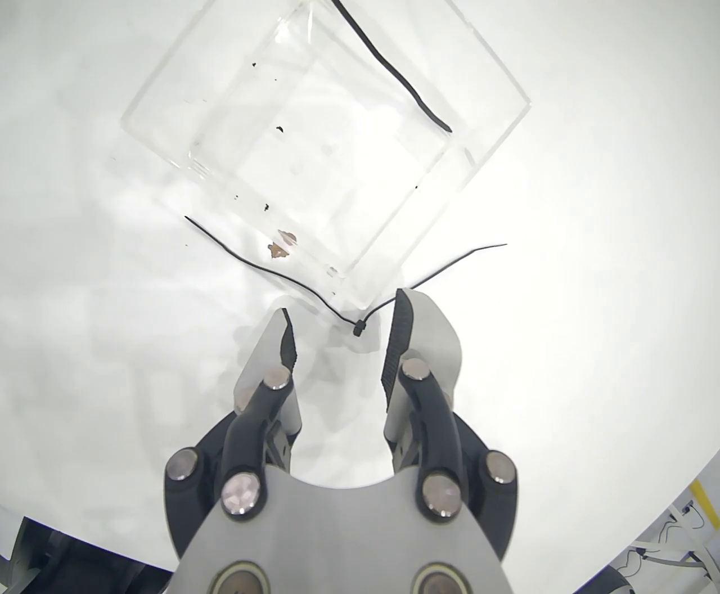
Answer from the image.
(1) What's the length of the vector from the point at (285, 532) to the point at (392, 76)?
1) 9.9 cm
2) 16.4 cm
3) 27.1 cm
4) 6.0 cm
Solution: 2
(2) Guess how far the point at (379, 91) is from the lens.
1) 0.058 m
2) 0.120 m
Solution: 2
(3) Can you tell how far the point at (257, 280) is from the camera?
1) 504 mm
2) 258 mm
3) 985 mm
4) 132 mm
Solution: 4
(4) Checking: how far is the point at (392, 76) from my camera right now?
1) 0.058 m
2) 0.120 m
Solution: 2
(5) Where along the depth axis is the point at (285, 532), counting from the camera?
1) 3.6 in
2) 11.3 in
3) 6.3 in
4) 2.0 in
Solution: 4
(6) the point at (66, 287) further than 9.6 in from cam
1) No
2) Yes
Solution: 1
